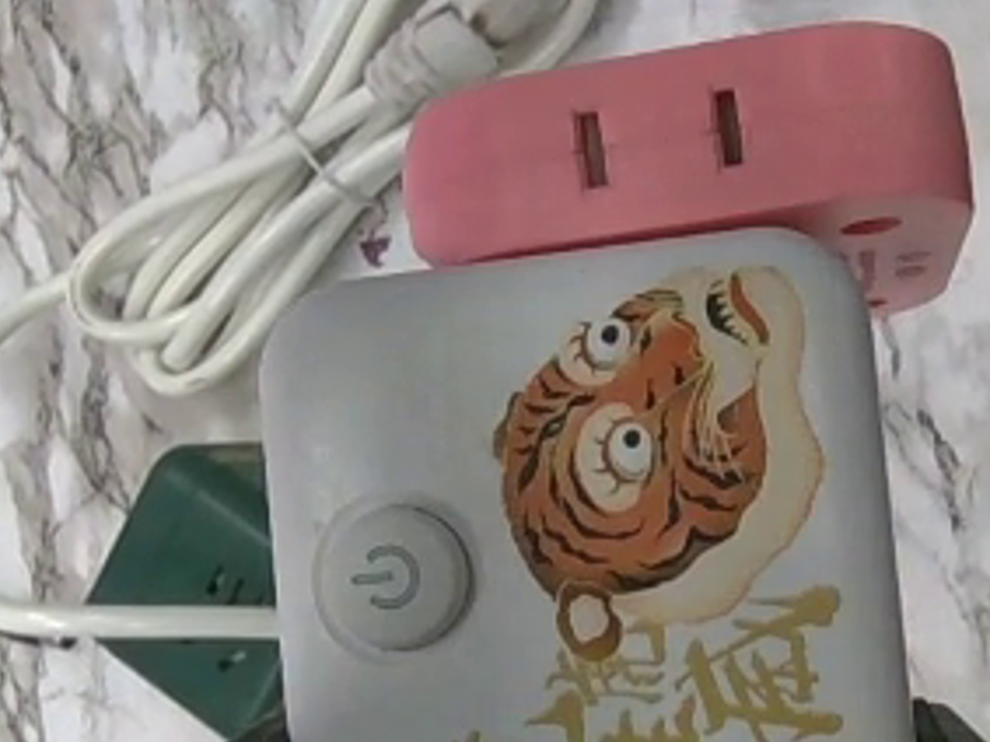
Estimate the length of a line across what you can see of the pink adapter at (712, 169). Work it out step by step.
Physical span ≈ 5.3 cm
Endpoints: (407, 169), (967, 169)
Apparent span = 967 - 407 = 560 px
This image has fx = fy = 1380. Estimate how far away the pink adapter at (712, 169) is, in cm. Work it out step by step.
Distance = focal length * physical span / apparent span = 1380 * 5.3 / 560 = 13.1 cm
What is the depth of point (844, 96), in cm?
12.4
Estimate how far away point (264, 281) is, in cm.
36.0
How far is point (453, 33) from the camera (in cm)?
31.7
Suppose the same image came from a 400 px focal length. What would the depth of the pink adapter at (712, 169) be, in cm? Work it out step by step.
Distance = focal length * physical span / apparent span = 400 * 5.3 / 560 = 3.8 cm
